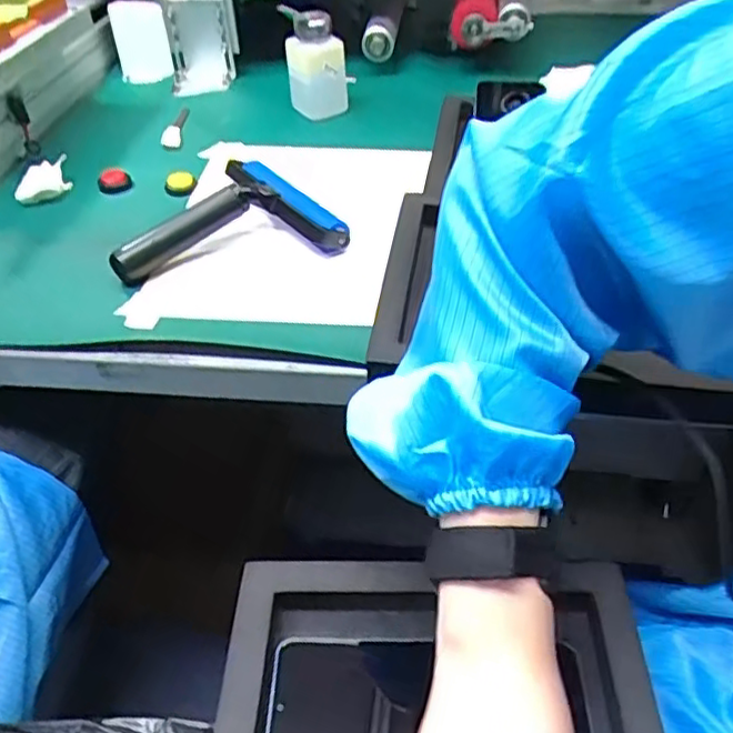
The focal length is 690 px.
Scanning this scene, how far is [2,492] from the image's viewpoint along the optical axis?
588mm

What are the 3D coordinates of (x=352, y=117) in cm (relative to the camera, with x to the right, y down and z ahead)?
(-1.8, -32.7, 91.6)

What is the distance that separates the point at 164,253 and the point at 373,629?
36.2 cm

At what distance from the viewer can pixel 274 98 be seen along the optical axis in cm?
89.7

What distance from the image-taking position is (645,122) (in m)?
0.264

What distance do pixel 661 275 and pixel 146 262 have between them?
0.437 meters

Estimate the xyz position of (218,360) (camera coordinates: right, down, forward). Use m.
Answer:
(-0.111, -0.004, 0.519)

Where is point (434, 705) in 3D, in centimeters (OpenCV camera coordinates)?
(2.9, 14.3, 28.8)

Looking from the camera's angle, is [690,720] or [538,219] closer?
[538,219]

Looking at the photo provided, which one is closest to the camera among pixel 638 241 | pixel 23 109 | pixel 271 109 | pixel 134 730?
pixel 638 241

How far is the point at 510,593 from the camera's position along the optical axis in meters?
0.287

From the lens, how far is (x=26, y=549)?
0.589 metres

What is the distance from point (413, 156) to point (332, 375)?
0.365 meters

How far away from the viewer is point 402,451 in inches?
11.73

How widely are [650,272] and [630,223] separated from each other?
2.2cm

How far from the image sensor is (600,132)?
26.7 cm

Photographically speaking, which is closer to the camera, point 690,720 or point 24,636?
point 690,720

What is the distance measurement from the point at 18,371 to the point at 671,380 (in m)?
0.480

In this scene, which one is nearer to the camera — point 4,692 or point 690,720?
point 690,720

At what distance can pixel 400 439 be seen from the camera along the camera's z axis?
0.299 meters

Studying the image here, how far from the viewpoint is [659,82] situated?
262 millimetres

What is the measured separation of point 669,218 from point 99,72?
867 mm

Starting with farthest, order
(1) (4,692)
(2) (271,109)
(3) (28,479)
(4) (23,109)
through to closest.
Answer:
(2) (271,109), (4) (23,109), (3) (28,479), (1) (4,692)
